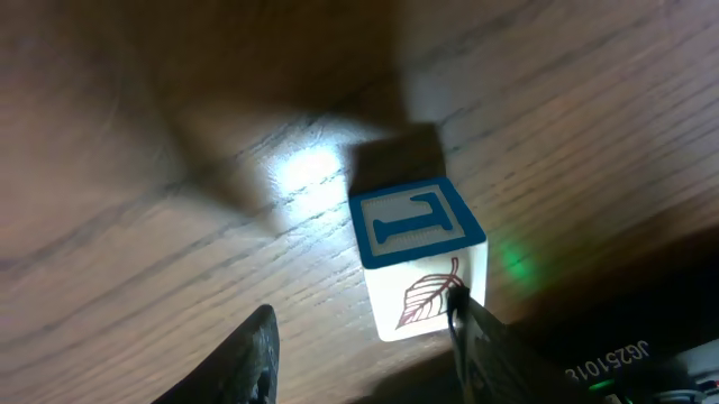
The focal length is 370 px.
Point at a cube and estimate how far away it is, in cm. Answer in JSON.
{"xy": [420, 235], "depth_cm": 8.8}
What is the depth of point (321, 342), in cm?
14.4
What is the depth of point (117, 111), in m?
0.084
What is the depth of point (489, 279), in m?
0.136
